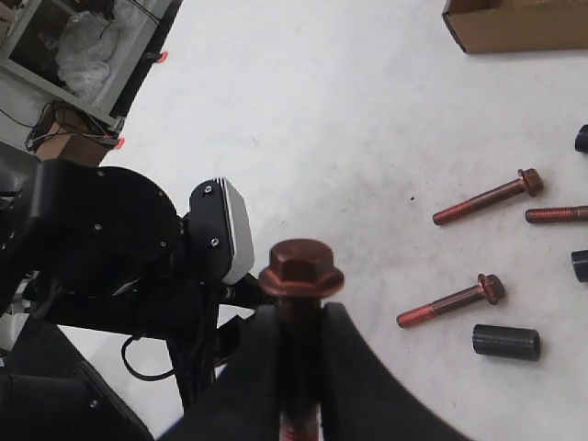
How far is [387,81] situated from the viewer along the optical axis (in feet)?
1.336

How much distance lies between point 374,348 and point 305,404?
235 millimetres

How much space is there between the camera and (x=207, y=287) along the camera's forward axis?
10.62 inches

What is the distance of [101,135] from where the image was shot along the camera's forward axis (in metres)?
2.119

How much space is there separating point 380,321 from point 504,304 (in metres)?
0.085

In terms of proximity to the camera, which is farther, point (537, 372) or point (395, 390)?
point (537, 372)

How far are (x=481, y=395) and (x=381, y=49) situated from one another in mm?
304

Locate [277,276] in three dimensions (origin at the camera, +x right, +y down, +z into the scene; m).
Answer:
(-0.004, 0.016, 0.095)

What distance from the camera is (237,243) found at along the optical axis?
0.865ft

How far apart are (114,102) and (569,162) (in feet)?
6.932

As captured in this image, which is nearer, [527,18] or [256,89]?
[527,18]

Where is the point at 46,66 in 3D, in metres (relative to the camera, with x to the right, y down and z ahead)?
(-1.180, -0.635, 2.141)

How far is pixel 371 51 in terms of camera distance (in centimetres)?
43.3

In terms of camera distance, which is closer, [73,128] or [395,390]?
[395,390]

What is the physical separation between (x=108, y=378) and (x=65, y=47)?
206.1 cm

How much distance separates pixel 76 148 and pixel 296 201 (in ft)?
6.120

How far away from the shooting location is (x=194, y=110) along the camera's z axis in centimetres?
58.9

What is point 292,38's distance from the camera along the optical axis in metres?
0.518

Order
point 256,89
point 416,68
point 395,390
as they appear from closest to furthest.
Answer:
point 395,390, point 416,68, point 256,89

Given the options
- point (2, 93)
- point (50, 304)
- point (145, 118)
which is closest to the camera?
point (50, 304)

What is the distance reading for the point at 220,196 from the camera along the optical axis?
28.0 cm

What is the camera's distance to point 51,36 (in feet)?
7.060

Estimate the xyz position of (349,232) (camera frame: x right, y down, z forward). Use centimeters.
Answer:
(4.4, 2.6, 37.0)
